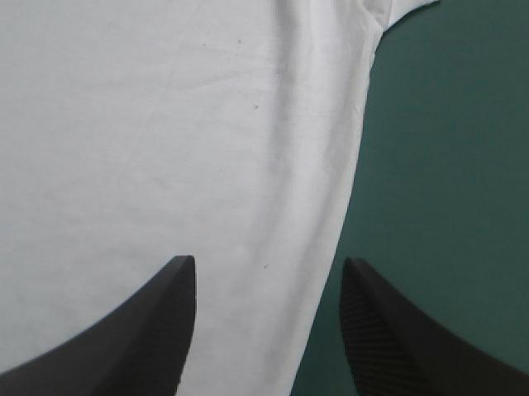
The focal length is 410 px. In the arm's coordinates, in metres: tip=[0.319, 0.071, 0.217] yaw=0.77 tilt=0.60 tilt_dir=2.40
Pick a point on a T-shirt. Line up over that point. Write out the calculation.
T-shirt: pixel (171, 128)
Spot straight below the gripper: (272, 280)
Error right in the image ≈ -0.072 m
Error up in the image ≈ 0.101 m
Image right, in the arm's axes = (cos(yaw), sin(yaw)) = (cos(0.77), sin(0.77)) = (0.718, 0.696)
Image up, in the arm's axes = (-sin(yaw), cos(yaw)) = (-0.696, 0.718)
Move = error right × image right + error up × image up = -0.072 × (0.718, 0.696) + 0.101 × (-0.696, 0.718) = (-0.122, 0.022) m
Goal = tip + move = (0.319, 0.071) + (-0.122, 0.022) = (0.197, 0.093) m
Length of the move = √((-0.122)² + 0.022²) = 0.124 m
Already lined up (within 0.02 m)? 0.124 ≥ 0.02, so no
